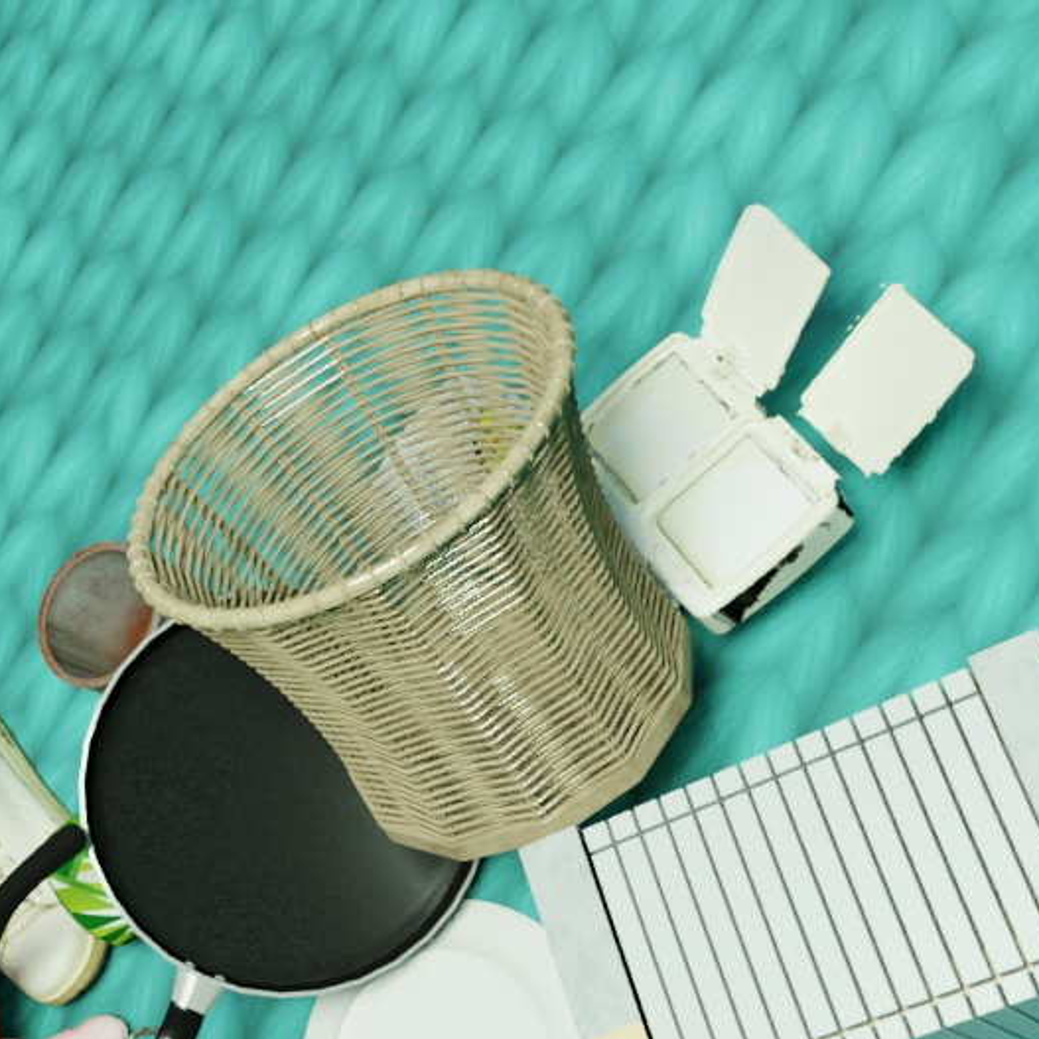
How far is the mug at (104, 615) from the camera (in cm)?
110.7
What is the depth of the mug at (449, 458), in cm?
102.1
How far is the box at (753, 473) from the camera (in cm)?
91.2
